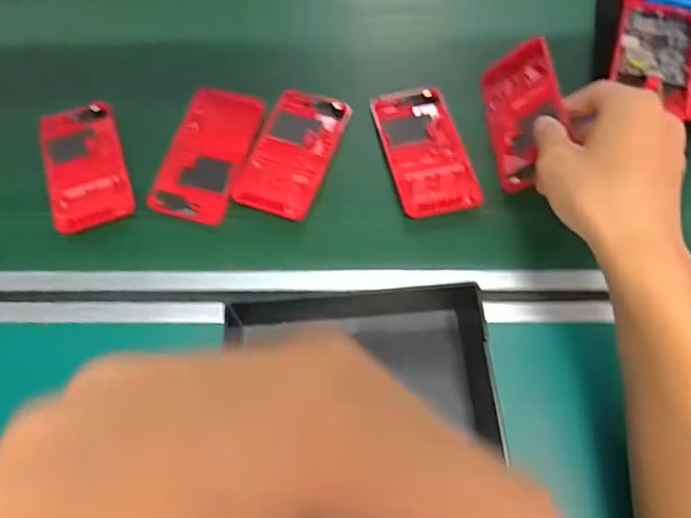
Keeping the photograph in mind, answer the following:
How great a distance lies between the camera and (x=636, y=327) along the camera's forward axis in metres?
0.312

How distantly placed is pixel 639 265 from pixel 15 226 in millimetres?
745

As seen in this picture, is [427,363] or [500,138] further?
[500,138]

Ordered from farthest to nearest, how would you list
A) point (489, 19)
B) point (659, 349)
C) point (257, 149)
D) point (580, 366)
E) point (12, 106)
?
point (489, 19)
point (12, 106)
point (257, 149)
point (580, 366)
point (659, 349)

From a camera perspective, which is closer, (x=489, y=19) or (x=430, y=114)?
(x=430, y=114)

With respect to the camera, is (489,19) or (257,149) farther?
(489,19)

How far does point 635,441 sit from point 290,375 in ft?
0.700

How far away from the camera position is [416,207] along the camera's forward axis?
424 millimetres

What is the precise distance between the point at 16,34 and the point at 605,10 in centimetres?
69.1

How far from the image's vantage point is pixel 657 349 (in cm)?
30.4

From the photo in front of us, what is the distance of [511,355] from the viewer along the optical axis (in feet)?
1.286

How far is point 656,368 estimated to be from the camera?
0.997 ft

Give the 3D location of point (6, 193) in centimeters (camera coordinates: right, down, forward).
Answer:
(-46.1, -8.9, 71.5)

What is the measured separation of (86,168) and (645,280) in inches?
16.12

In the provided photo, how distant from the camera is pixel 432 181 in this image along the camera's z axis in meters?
0.442

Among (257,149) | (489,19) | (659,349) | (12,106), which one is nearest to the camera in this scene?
(659,349)

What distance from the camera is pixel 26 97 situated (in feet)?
2.348

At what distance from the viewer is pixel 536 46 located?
44.6 cm

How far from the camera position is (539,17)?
0.820 meters

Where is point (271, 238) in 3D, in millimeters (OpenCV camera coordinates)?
(-104, -29, 748)

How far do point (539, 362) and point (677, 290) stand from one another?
109 millimetres

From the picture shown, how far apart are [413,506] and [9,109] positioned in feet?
2.289

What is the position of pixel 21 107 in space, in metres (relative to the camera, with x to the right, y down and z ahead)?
(-0.439, -0.206, 0.713)
